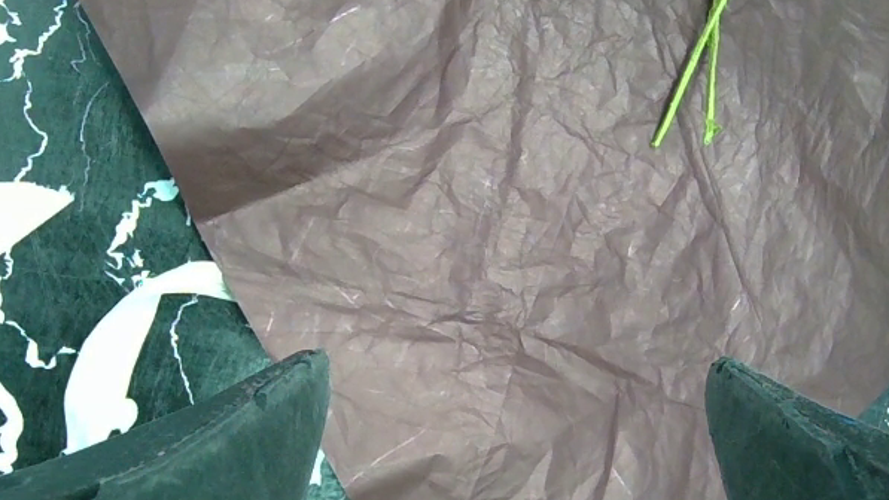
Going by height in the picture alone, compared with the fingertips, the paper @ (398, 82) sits higher.
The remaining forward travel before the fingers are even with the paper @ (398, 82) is 0.20 m.
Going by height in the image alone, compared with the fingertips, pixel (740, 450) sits lower.
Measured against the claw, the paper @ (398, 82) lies left.
